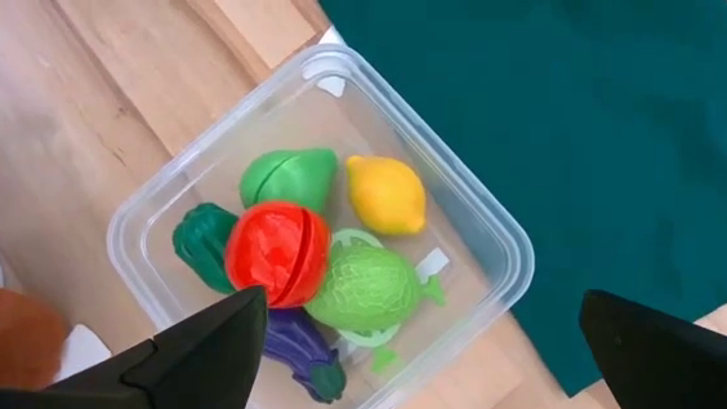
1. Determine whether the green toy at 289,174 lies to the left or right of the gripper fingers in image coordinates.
left
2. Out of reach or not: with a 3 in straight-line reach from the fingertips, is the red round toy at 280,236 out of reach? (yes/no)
yes
